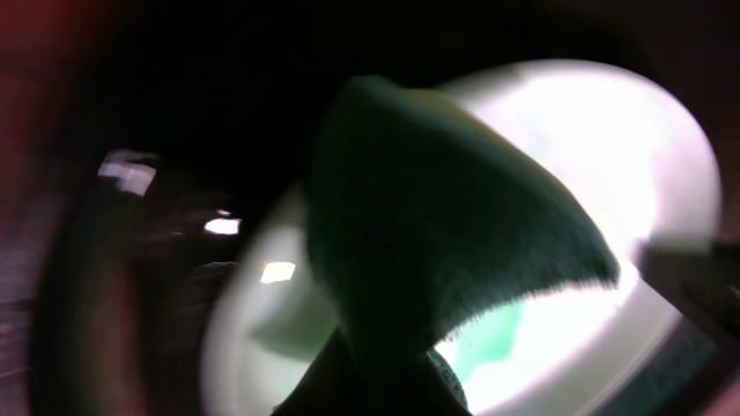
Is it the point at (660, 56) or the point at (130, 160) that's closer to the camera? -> the point at (130, 160)
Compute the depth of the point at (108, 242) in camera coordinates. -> 9.4 centimeters
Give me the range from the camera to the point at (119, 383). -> 11.4 centimeters
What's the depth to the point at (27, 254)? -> 9.0 centimeters
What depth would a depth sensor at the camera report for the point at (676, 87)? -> 13.2 centimeters
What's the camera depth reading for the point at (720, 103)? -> 14.3 centimeters
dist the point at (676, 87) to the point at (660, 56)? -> 1.6 centimeters
